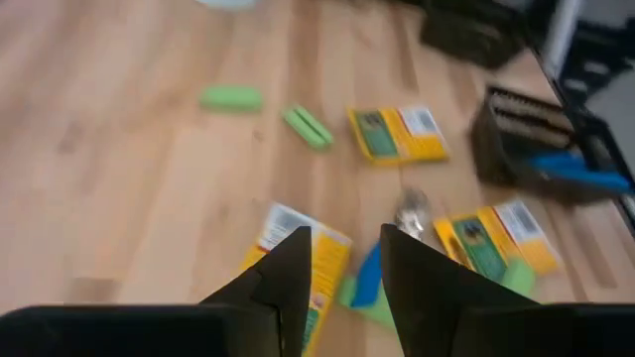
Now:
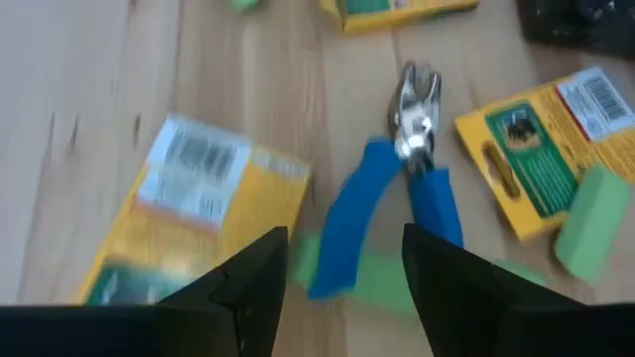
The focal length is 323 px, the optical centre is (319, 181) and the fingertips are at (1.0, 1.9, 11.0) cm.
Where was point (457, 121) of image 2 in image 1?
[435, 222]
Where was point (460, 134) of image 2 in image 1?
[436, 230]
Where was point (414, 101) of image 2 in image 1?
[409, 208]
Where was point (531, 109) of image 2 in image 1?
[479, 221]
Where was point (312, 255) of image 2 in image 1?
[351, 289]
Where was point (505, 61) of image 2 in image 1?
[465, 191]
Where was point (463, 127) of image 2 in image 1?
[438, 226]
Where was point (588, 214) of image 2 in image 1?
[510, 283]
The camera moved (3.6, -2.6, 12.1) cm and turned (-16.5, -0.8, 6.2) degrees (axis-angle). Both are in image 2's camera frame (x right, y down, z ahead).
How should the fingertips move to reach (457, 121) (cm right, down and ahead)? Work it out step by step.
Same point in image 1: (435, 222)
Lens distortion: small
Without the rotation = (435, 222) rotated by (16.5, 0.8, -6.2) degrees = (440, 115)
Parallax in x = 440 - 457 = -17 px
Pixels from centre = 440 - 319 = 121 px
Depth = (focal length × move right - pixels from centre × move ahead) / parallax = (323 × 3.6 - 121 × 12.1) / (-17) = (1162.8 - 1464.1) / (-17) = -301.3 / (-17) = 17.7 cm
Right of the camera = (x - centre x) × depth / focal length = (457 - 319) × 17.7 / 323 = 7.6 cm
Down from the camera = (y - centre y) × depth / focal length = (121 - 181) × 17.7 / 323 = -3.3 cm
From the fingertips = (right, down, depth) - fingertips = (7.6, -3.3, 17.7) - (1.0, 1.9, 11.0) = (6.6, -5.2, 6.7) cm
If I closed now, would that point be between the fingertips? no
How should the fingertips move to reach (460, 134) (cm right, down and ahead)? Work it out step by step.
Same point in image 1: (436, 230)
Lens distortion: small
Without the rotation = (436, 230) rotated by (16.5, 0.8, -6.2) degrees = (441, 123)
Parallax in x = 441 - 460 = -19 px
Pixels from centre = 441 - 319 = 122 px
Depth = (focal length × move right - pixels from centre × move ahead) / parallax = (323 × 3.6 - 122 × 12.1) / (-19) = (1162.8 - 1476.2) / (-19) = -313.4 / (-19) = 16.5 cm
Right of the camera = (x - centre x) × depth / focal length = (460 - 319) × 16.5 / 323 = 7.2 cm
Down from the camera = (y - centre y) × depth / focal length = (134 - 181) × 16.5 / 323 = -2.4 cm
From the fingertips = (right, down, depth) - fingertips = (7.2, -2.4, 16.5) - (1.0, 1.9, 11.0) = (6.2, -4.3, 5.5) cm
If I closed now, would that point be between the fingertips? no
